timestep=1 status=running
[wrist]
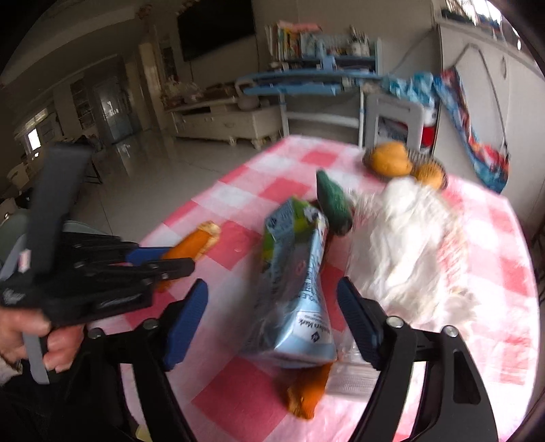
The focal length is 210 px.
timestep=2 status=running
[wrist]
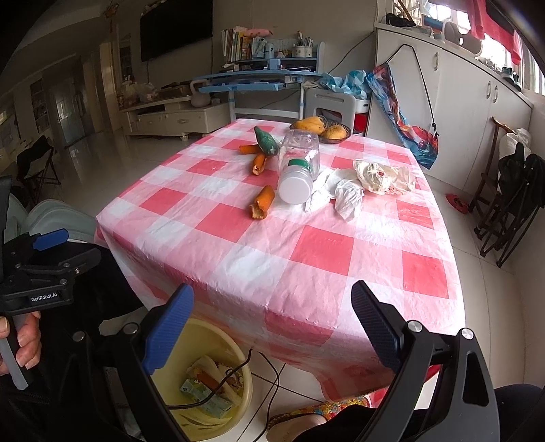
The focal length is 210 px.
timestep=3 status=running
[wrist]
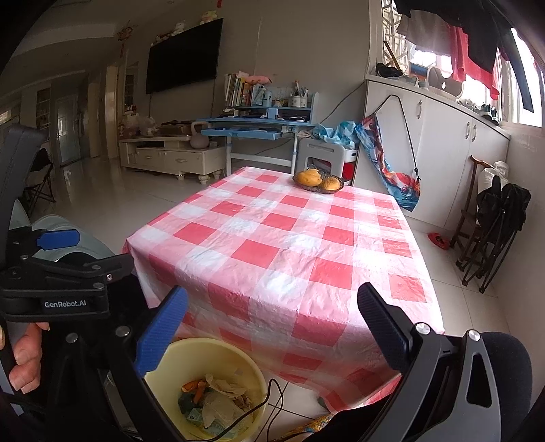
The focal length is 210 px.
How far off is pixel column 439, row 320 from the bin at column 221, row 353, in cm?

roughly 37.1 cm

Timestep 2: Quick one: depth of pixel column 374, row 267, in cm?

It's 18.4 cm away.

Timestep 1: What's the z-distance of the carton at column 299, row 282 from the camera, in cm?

Somewhere near 11.8 cm.

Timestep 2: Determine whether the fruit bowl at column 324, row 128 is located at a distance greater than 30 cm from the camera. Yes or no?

Yes.

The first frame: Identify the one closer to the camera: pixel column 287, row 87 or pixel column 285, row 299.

Pixel column 285, row 299 is closest.

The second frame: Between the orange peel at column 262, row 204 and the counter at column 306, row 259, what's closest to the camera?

The counter is the nearer one.

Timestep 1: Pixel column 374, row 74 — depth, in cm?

77.3 cm.

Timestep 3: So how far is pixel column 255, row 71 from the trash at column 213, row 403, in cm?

It's about 207.4 cm.

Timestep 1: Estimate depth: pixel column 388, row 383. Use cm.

Somewhere near 4.1 cm.

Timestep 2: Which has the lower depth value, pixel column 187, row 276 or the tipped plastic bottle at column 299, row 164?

The closer one is pixel column 187, row 276.

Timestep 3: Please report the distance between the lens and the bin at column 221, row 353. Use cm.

It's 34.3 cm away.

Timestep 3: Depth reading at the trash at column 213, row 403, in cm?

35.1 cm, roughly.

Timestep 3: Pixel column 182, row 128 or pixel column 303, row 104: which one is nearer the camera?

Going with pixel column 303, row 104.

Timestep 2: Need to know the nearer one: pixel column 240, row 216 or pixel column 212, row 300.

Closer: pixel column 212, row 300

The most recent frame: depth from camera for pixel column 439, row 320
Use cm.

Approximately 18.4 cm.

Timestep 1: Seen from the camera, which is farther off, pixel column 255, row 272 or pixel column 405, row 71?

It would be pixel column 405, row 71.

